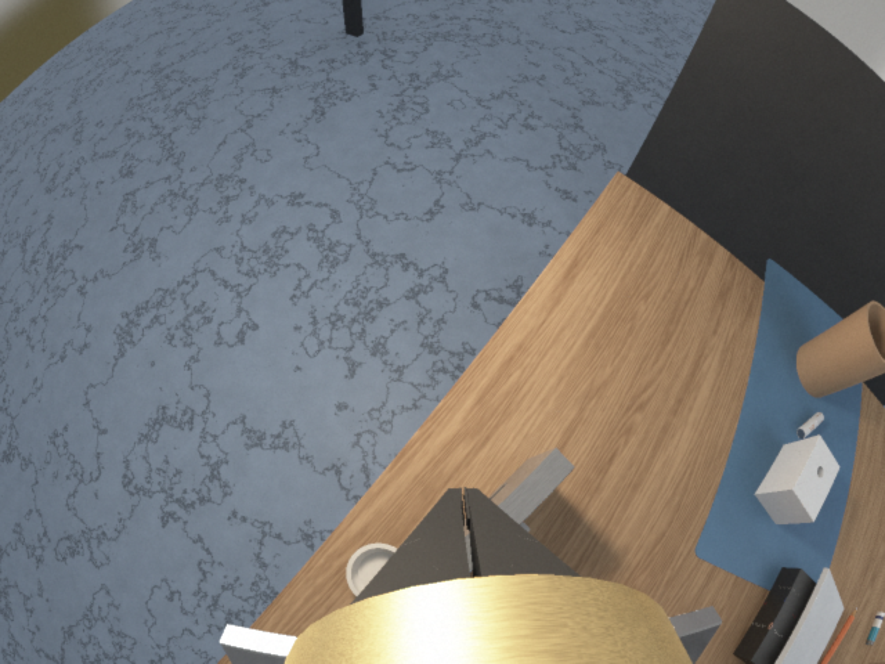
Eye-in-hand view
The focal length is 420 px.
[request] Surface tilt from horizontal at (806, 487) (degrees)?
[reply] 0
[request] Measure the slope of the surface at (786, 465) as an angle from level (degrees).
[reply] 90
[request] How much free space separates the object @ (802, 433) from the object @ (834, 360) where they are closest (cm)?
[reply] 2.2
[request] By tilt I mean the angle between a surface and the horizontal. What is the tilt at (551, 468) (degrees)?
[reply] 1
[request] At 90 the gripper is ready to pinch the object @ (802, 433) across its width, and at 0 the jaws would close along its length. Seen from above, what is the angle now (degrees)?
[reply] 19
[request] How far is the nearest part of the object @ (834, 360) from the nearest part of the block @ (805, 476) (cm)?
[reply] 8.9
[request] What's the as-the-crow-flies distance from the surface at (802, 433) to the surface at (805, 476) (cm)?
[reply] 9.5
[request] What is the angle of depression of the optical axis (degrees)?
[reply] 68
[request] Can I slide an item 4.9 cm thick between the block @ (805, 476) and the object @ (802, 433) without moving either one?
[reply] No
